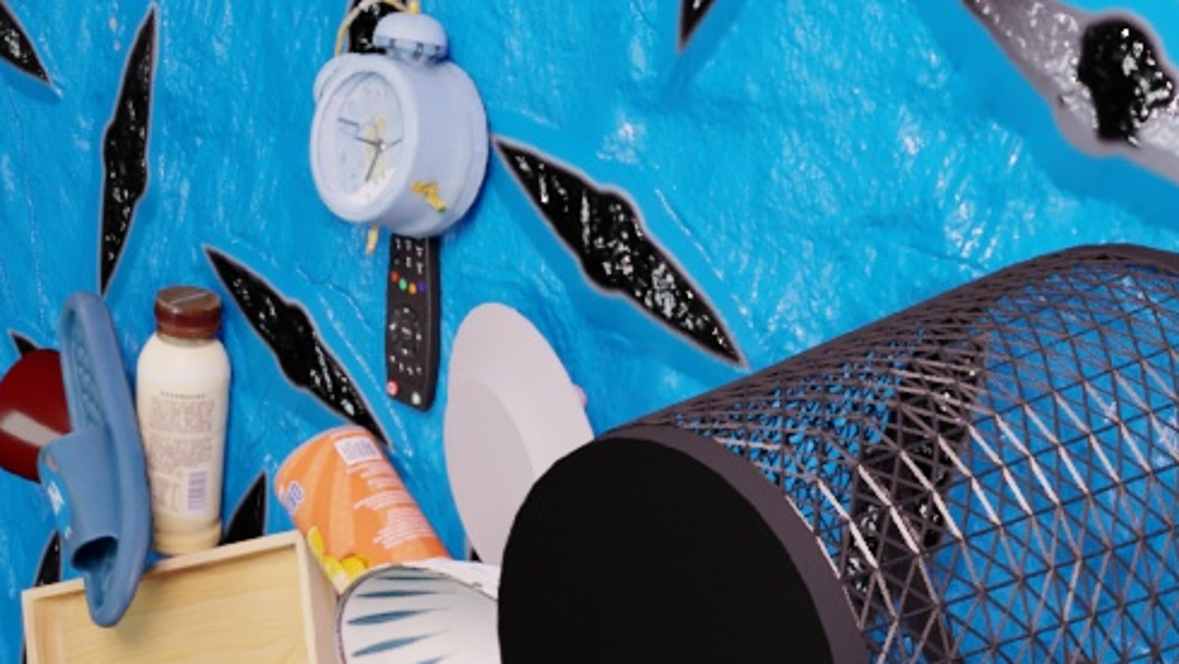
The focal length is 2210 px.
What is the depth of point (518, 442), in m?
1.081
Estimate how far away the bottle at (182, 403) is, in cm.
133.7
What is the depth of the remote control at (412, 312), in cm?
115.9
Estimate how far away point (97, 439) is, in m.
1.303
